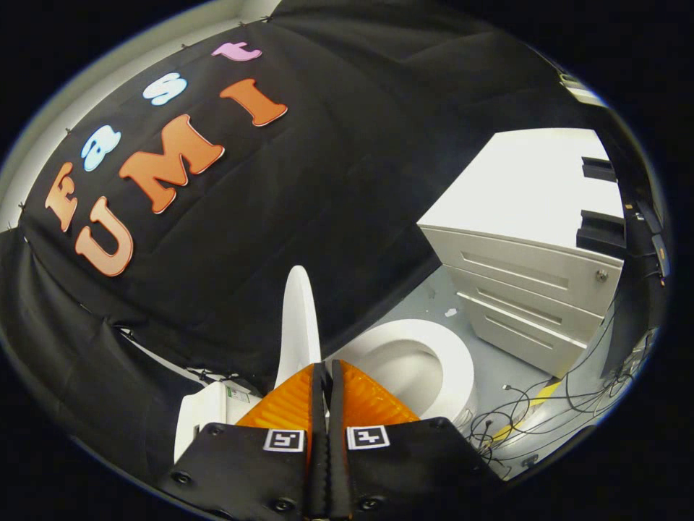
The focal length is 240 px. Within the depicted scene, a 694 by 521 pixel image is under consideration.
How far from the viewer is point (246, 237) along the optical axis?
3.098 ft

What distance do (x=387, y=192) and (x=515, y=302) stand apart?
0.88 m

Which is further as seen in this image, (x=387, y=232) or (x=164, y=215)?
(x=387, y=232)

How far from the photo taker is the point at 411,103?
930mm

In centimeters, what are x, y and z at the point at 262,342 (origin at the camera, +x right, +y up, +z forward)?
(-46.1, -52.1, 117.8)

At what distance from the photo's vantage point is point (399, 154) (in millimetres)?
1086

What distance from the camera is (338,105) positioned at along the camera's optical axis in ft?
2.94

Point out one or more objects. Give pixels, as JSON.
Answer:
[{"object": "small knob", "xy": [600, 275]}, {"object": "cistern", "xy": [204, 412]}, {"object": "toilet seat", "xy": [457, 362]}, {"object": "drawer cabinet", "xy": [530, 284]}, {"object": "raised toilet lid", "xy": [299, 319]}]

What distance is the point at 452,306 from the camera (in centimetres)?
113.4

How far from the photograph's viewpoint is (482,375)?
2.213 ft

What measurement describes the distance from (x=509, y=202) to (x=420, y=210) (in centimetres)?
90.8

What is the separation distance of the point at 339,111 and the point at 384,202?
1.887 feet

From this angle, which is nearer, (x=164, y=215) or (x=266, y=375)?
(x=164, y=215)

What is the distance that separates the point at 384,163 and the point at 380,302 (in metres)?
0.89

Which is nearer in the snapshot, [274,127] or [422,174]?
[274,127]

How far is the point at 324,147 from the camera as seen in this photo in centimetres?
95.2

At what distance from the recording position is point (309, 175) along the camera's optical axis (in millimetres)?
968

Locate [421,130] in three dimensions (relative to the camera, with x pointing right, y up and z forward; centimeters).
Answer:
(41.2, 79.7, 104.7)
